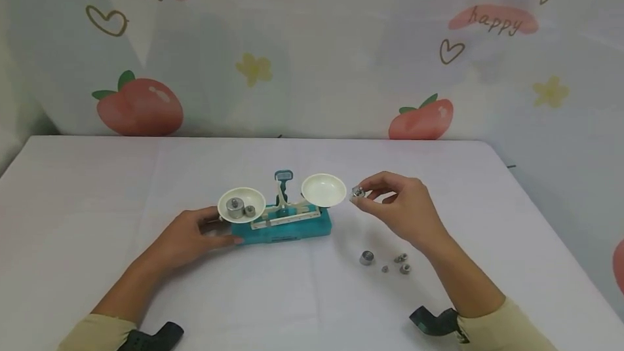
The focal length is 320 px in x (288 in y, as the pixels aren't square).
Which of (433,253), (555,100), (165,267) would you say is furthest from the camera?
(555,100)

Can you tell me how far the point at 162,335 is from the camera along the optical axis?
391 millimetres

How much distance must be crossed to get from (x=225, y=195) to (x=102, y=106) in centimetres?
34.9

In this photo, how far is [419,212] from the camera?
1.297 feet

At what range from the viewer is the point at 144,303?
406 millimetres

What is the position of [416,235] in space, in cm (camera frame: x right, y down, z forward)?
(13.1, 8.4, 39.1)

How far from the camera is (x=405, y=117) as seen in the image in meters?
0.70

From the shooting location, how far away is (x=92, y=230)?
1.634 ft

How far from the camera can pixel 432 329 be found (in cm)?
39.5

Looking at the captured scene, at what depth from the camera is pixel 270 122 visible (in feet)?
2.25

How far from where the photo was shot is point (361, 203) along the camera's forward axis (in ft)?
1.41

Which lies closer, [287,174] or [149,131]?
[287,174]

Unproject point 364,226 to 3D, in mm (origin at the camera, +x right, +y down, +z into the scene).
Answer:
(93, 101, 557)

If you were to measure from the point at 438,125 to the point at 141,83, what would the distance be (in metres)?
0.65

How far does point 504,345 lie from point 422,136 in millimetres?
538

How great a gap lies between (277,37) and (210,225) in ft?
1.20

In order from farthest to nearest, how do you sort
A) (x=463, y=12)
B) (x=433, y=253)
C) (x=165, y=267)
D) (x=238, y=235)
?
1. (x=463, y=12)
2. (x=238, y=235)
3. (x=165, y=267)
4. (x=433, y=253)

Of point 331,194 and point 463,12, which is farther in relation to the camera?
point 463,12

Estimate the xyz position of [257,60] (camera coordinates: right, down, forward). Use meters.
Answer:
(-0.097, -0.226, 0.569)

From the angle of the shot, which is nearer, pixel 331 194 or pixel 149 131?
pixel 331 194

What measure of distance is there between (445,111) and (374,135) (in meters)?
0.17

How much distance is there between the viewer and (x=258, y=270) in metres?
0.47

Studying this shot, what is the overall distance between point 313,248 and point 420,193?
8.26 inches
